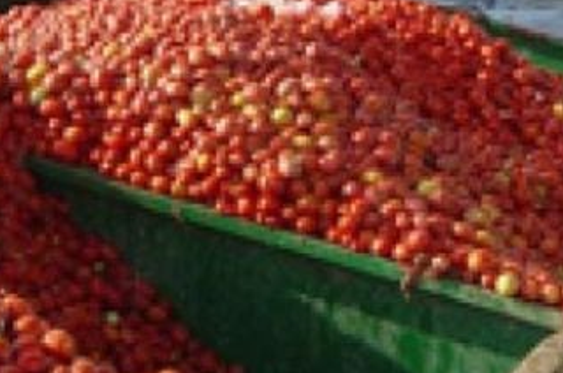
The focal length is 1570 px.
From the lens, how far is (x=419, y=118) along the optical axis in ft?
18.3

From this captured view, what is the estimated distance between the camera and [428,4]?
7.30m

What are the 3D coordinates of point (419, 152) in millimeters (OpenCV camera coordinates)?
(454, -113, 5169)

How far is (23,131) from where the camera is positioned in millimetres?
5325

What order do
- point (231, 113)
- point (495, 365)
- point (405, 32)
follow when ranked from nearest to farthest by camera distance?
point (495, 365)
point (231, 113)
point (405, 32)

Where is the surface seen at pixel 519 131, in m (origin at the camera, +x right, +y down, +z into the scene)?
(0.91, -0.21, 6.03)

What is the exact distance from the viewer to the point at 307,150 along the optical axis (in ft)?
16.3

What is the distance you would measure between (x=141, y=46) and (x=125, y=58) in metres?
0.13

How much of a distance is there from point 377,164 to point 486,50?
1.72 metres

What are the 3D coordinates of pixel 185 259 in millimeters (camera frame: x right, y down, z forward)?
(-307, 233, 5039)

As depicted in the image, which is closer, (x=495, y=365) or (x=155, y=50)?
(x=495, y=365)

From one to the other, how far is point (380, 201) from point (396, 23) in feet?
6.42

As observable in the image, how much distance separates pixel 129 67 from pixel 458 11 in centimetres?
268

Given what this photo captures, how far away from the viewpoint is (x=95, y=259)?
16.9 ft

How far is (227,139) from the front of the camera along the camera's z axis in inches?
199

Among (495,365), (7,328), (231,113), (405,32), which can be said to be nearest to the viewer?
(7,328)

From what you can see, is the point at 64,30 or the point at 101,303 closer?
the point at 101,303

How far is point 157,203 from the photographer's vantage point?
16.3 ft

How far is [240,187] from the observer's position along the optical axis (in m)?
4.93

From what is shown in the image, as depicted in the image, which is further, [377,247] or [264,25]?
[264,25]

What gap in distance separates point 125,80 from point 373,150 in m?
0.93

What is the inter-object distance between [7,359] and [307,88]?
2.06 meters

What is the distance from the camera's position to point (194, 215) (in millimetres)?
4914
